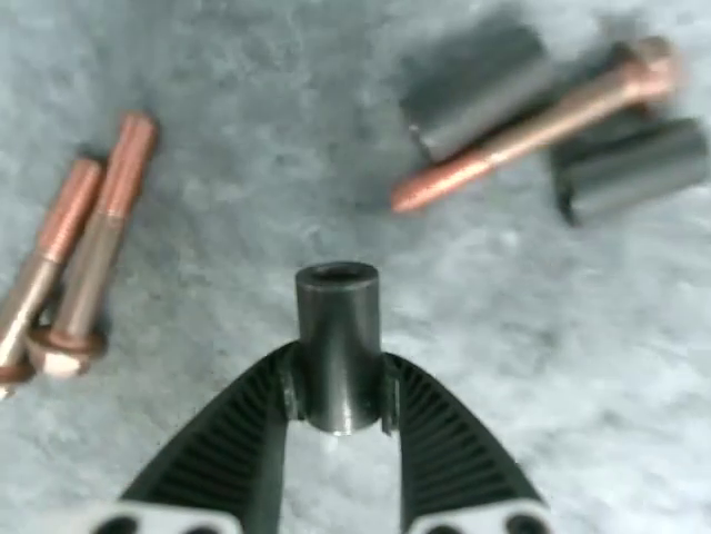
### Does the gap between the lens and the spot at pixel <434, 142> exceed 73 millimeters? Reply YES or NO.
YES

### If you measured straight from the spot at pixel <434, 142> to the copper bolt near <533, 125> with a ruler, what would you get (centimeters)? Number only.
2.5

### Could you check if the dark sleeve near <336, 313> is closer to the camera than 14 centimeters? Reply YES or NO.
YES

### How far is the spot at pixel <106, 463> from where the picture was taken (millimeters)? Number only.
158

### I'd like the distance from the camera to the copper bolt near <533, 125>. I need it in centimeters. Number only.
12.7

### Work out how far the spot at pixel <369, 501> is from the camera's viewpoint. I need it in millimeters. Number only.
156

